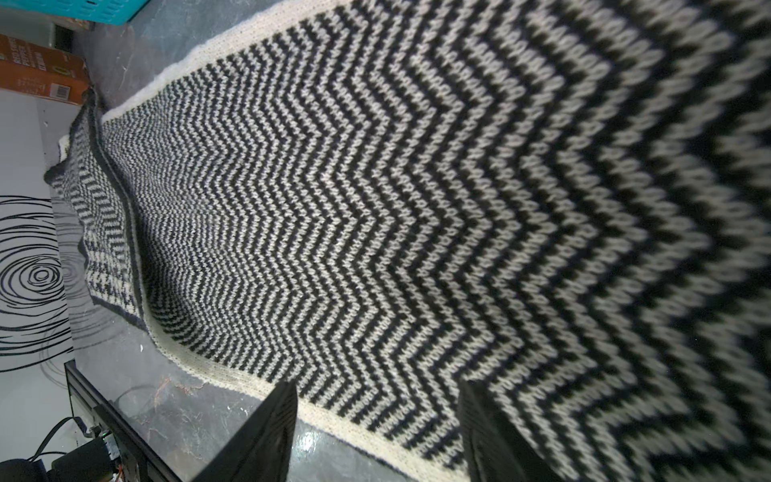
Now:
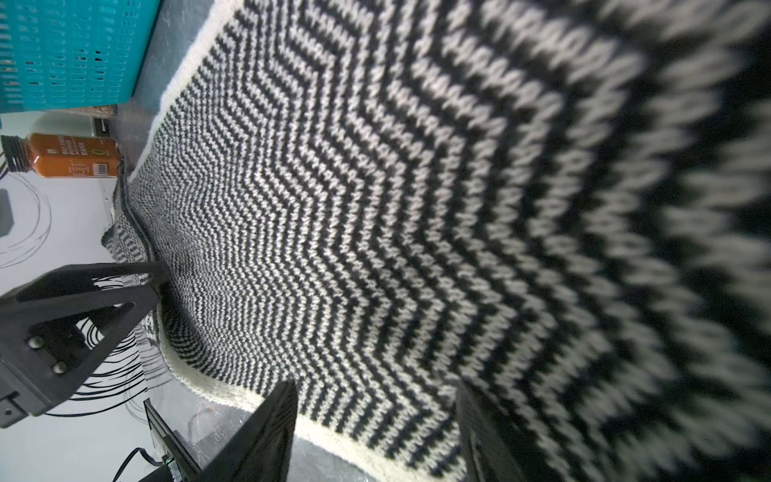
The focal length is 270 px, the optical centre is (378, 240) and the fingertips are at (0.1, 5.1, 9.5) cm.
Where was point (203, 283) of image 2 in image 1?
[208, 259]
